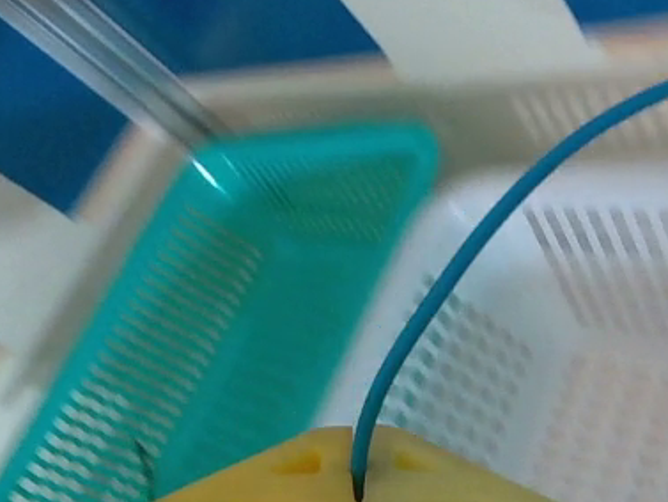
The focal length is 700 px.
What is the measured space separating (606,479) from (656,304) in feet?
0.272

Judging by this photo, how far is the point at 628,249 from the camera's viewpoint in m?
0.296

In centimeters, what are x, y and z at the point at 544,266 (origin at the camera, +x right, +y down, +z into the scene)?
(10.2, 0.8, 33.7)

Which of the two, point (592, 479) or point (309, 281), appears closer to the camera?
point (592, 479)

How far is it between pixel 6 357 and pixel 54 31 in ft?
0.853

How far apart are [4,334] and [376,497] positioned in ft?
1.817

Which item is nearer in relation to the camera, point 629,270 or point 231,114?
point 629,270

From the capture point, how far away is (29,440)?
479mm

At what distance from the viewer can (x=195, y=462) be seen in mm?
510

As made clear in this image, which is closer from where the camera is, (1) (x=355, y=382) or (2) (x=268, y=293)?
(1) (x=355, y=382)

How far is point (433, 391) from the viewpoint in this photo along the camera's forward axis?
330mm

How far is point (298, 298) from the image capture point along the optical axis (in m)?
0.531

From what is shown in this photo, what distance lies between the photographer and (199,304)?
546 mm

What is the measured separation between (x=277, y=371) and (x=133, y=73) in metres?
0.273

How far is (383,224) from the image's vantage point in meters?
0.466

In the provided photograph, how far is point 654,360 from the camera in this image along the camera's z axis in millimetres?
329

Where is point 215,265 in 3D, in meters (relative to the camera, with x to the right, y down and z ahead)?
(-0.093, 0.011, 0.553)
